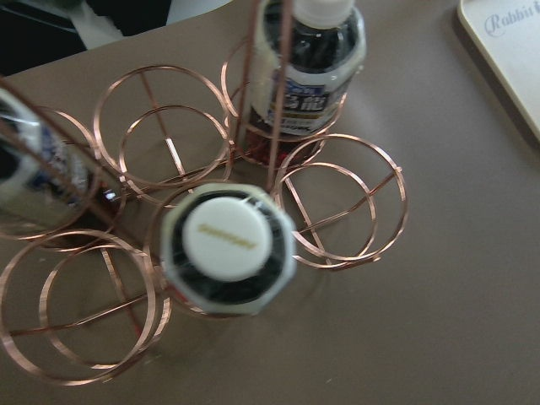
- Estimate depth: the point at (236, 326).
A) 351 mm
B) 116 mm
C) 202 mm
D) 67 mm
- A
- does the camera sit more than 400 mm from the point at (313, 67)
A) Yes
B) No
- B
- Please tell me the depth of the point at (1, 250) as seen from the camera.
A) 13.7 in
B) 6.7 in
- A
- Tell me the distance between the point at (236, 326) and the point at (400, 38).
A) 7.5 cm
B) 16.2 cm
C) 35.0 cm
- C
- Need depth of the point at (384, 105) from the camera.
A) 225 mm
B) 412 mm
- B
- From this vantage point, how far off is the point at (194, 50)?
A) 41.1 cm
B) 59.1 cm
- A
